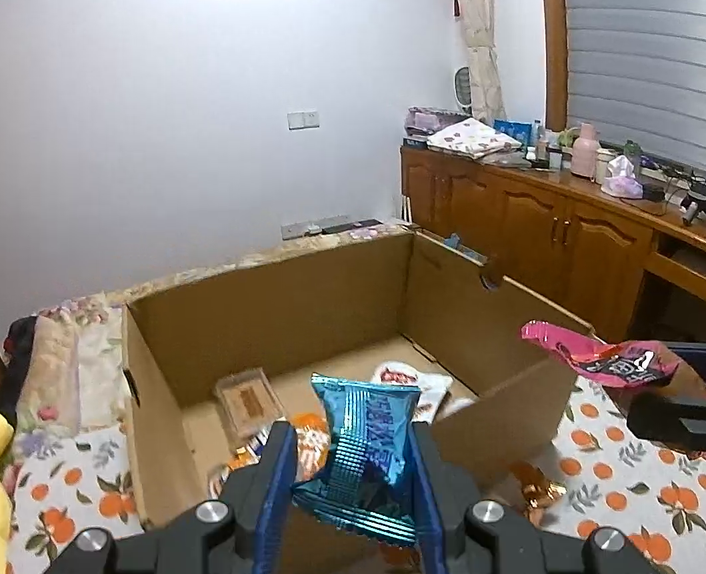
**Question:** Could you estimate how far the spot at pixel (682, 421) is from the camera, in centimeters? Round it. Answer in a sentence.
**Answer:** Relative to the camera, the spot at pixel (682, 421) sits at a depth of 10 centimeters.

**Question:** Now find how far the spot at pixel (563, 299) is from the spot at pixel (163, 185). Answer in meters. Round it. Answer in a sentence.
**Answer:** distance from the spot at pixel (163, 185) to the spot at pixel (563, 299) is roughly 1.89 meters

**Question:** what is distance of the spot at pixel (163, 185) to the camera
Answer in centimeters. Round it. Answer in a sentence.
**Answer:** In camera coordinates, the spot at pixel (163, 185) has a depth of 183 centimeters.

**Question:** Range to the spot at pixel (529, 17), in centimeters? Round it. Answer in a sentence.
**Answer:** The estimated depth of the spot at pixel (529, 17) from the camera is 164 centimeters.

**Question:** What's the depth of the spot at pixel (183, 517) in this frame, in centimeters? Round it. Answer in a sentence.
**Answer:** The spot at pixel (183, 517) sits 7 centimeters from the camera.

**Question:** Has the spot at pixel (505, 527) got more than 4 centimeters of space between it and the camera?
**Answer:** Yes.

